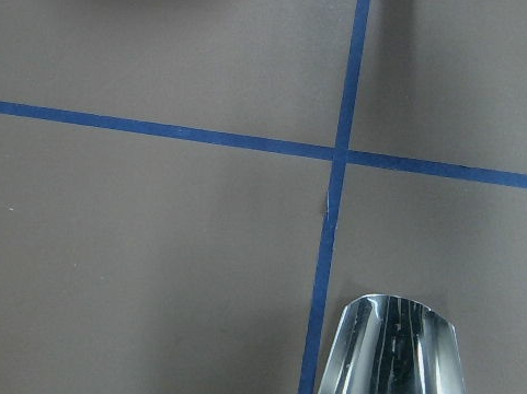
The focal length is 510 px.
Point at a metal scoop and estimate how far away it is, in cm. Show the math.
Position in the image: (392, 384)
Opposite edges: (327, 366), (460, 366)
Apparent span = 460 - 327 = 133 px
Real span ≈ 8.6 cm
Depth = focal length · real span / apparent span = 510 · 8.6 / 133 = 33.0 cm
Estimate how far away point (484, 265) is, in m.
0.352
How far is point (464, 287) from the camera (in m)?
0.350
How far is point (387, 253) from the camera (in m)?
0.360
